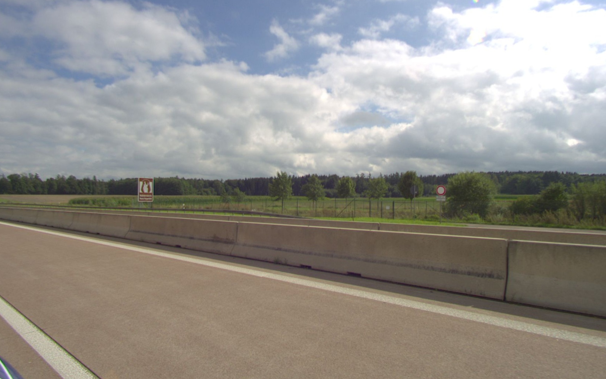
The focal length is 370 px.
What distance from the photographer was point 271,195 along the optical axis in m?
73.5

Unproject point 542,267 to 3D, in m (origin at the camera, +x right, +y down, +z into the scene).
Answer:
(3.16, 1.00, 4.89)

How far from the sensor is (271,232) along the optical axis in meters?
8.28

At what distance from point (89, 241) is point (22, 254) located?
2.80 m

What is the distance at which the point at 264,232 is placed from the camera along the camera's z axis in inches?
332

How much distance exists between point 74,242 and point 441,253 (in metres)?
11.7

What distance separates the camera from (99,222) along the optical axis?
48.4 ft

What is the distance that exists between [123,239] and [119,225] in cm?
90

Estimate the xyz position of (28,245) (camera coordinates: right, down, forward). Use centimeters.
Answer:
(-876, 175, 1167)

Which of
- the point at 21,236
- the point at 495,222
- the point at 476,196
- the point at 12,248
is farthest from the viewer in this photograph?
the point at 476,196

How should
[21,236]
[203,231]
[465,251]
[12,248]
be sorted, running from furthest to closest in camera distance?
1. [21,236]
2. [12,248]
3. [203,231]
4. [465,251]

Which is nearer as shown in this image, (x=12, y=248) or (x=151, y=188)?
(x=12, y=248)

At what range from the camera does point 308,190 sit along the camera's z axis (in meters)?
72.0

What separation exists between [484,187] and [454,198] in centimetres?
522

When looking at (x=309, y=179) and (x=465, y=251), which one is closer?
(x=465, y=251)

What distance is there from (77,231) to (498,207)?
60582 mm

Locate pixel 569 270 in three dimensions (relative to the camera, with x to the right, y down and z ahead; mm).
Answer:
(3396, 1007, 4721)

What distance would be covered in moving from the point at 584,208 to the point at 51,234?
66.0m

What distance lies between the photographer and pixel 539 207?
57619 millimetres

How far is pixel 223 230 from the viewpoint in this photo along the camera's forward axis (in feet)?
30.9

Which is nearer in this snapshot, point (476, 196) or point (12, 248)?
point (12, 248)

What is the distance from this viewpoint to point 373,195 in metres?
69.2

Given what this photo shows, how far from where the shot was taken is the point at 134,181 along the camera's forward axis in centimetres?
5625
